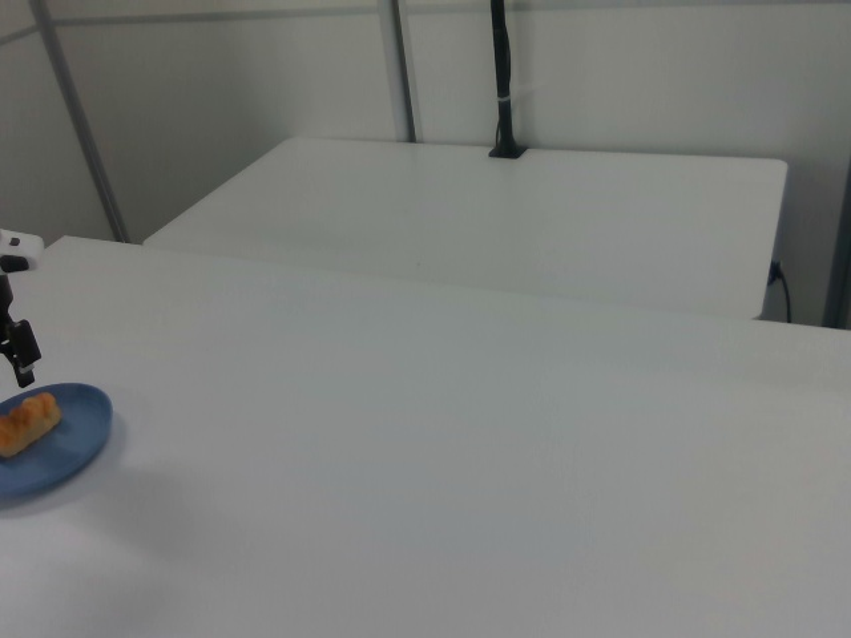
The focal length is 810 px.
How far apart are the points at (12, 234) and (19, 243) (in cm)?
2.5
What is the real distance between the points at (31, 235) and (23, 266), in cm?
5.8
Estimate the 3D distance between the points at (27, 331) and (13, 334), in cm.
1.9
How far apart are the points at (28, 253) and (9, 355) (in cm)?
15.0
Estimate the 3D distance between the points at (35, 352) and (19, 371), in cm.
4.1
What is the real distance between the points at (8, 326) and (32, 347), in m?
0.041
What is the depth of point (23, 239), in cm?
105.1
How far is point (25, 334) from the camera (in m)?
1.065
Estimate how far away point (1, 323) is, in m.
1.066
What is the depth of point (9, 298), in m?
1.072
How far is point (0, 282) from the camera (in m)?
1.049
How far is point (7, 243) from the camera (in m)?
1.032
